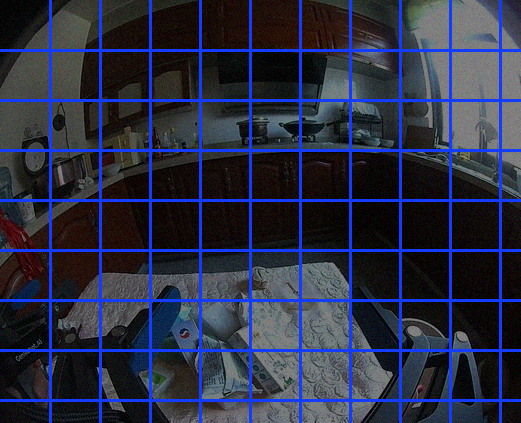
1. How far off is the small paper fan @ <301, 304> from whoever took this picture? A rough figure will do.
The small paper fan @ <301, 304> is at a depth of 43cm.
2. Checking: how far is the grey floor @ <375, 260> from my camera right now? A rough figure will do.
The estimated depth of the grey floor @ <375, 260> from the camera is 136cm.
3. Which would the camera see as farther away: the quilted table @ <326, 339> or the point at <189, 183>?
Of the quilted table @ <326, 339> and the point at <189, 183>, the camera is farther from the point at <189, 183>.
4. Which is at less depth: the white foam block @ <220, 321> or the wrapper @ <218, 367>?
The nearer to the camera, of the white foam block @ <220, 321> and the wrapper @ <218, 367>, is the wrapper.
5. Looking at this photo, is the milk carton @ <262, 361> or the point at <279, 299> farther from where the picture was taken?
Of the milk carton @ <262, 361> and the point at <279, 299>, the one farther from the camera is the point at <279, 299>.
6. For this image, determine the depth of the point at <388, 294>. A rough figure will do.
Measured from the camera, the point at <388, 294> is 105cm away.
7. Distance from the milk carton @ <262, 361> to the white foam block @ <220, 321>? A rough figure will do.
The white foam block @ <220, 321> and the milk carton @ <262, 361> sit about 15cm from each other.
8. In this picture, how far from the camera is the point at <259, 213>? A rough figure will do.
The distance between the camera and the point at <259, 213> comes out to 146cm.
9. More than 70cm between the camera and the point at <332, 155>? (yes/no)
yes
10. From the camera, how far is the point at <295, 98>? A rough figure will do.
The point at <295, 98> appears at a camera distance of 152cm.
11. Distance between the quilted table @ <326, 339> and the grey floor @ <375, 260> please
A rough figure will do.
The distance of the quilted table @ <326, 339> from the grey floor @ <375, 260> is about 126cm.
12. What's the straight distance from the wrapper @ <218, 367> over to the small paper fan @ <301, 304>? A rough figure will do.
The segment joining the wrapper @ <218, 367> and the small paper fan @ <301, 304> has a length of 25cm.
